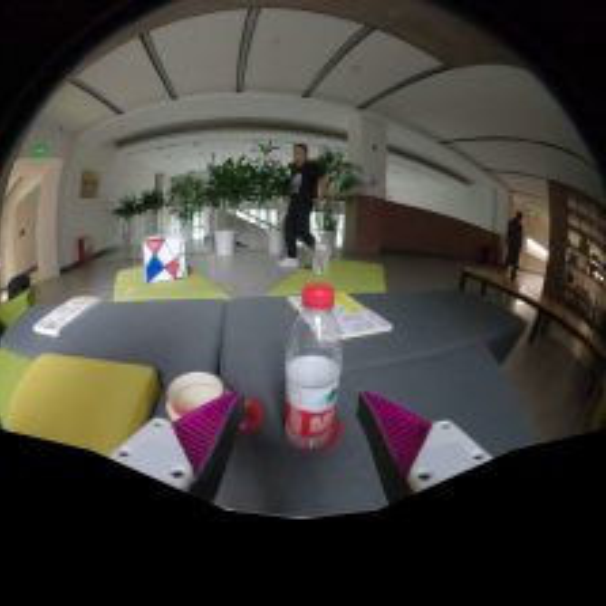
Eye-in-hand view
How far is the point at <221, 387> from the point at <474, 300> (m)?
about 1.290 meters
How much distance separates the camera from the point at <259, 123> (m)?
about 4.455 meters
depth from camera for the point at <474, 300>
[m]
about 1.043 meters
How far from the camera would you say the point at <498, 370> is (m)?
about 0.450 meters
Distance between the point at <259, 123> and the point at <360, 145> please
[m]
about 2.628 meters
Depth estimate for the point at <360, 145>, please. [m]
about 3.719 meters
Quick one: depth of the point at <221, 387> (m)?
about 0.288 meters
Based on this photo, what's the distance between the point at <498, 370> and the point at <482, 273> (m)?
about 2.154 meters
